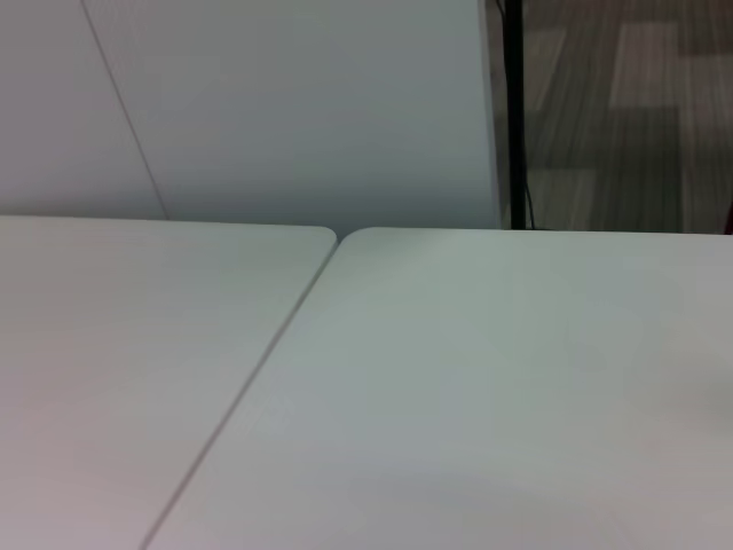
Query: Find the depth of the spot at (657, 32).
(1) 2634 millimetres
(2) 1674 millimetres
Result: 1
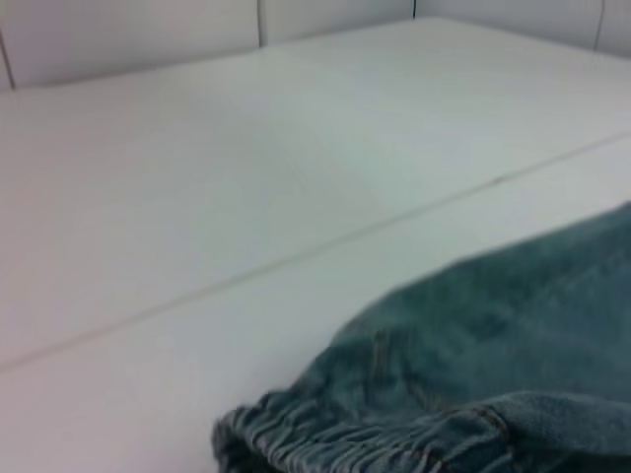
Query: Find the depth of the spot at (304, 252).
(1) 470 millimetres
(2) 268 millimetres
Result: 1
